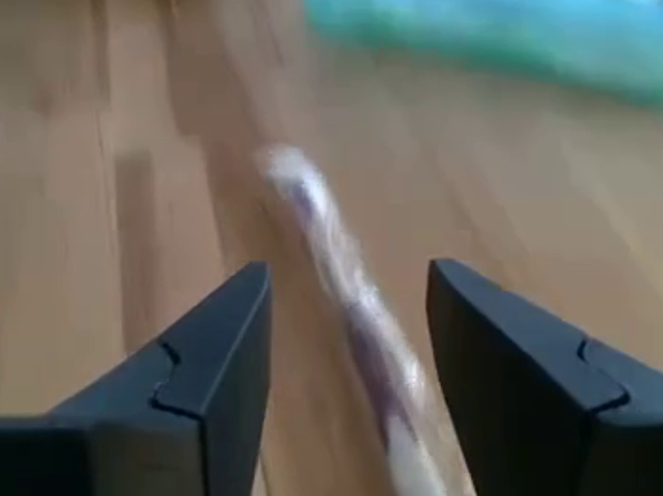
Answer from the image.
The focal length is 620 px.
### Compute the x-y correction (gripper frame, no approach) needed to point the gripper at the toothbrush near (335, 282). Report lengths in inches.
Right by 0.1 in and down by 3.1 in.

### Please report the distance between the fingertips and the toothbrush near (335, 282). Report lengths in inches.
Roughly 6.2 in.

